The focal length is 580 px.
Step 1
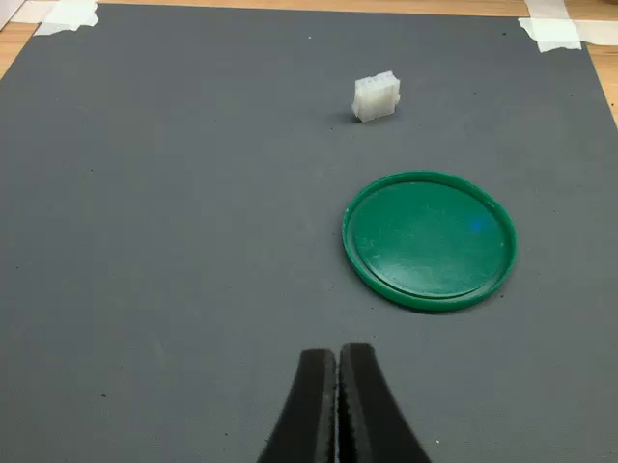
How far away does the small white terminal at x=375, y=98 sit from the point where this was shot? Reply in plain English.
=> Roughly 13.8 in.
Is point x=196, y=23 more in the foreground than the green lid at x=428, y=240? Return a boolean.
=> False
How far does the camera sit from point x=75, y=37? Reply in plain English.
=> It's roughly 16.8 in from the lens.
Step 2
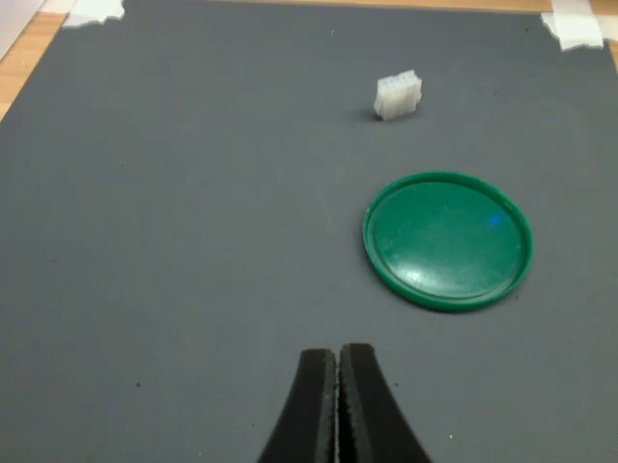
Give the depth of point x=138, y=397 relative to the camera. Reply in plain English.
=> Close to 10.3 in.
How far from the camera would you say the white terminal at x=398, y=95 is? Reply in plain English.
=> Roughly 14.0 in.
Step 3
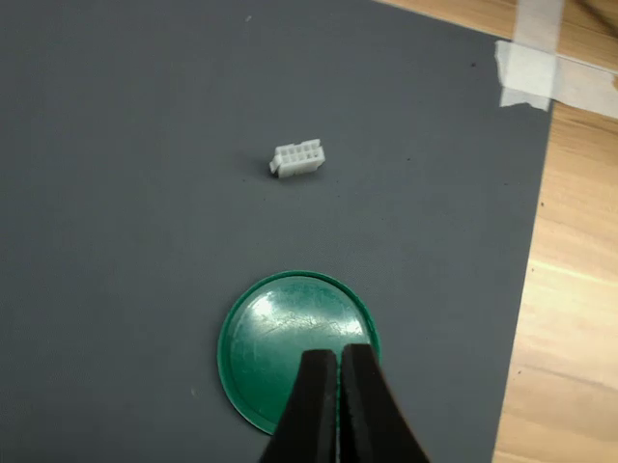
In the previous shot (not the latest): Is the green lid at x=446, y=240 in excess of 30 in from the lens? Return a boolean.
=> False
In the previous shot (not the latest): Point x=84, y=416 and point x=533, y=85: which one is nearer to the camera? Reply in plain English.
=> Point x=84, y=416 is nearer.
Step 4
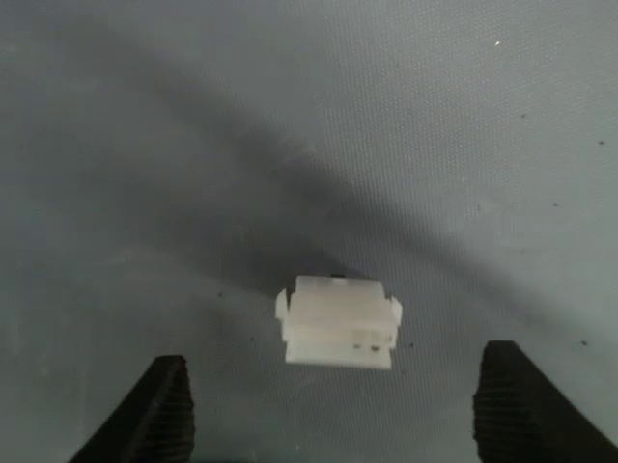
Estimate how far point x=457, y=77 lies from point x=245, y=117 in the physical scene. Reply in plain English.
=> I get 1.9 in.
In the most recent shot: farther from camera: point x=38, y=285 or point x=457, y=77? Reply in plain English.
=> Point x=38, y=285, by depth.
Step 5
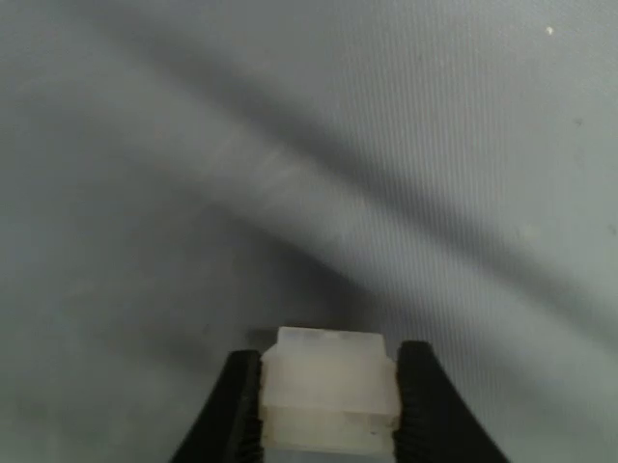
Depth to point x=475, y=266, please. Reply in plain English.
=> About 4.9 in from the camera.
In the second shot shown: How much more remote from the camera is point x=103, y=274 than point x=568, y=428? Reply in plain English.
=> Roughly 2.1 in.
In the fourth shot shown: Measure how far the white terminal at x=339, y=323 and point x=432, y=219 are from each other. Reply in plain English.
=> About 1.4 in, straight-line.
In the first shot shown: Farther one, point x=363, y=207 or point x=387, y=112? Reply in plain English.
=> Probably point x=387, y=112.
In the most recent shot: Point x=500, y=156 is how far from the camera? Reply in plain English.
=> Approximately 4.5 in.
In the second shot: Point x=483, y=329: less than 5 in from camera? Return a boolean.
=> False
